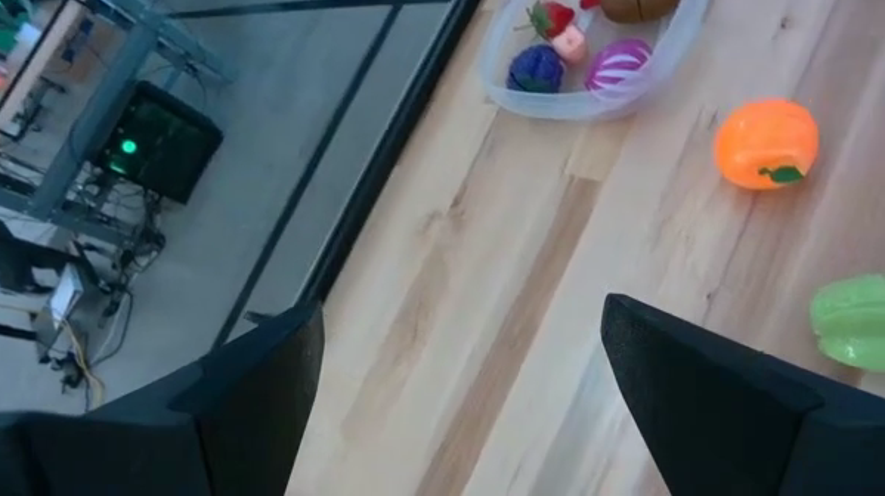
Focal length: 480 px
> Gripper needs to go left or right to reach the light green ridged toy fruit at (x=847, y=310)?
right
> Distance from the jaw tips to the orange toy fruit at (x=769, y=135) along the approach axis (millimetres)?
187
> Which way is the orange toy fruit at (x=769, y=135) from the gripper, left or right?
right
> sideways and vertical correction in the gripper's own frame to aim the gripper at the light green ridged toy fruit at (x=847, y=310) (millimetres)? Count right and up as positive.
(208, -63)
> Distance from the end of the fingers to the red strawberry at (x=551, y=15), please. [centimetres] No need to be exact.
41
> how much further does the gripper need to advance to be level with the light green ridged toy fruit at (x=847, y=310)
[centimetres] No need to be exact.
12
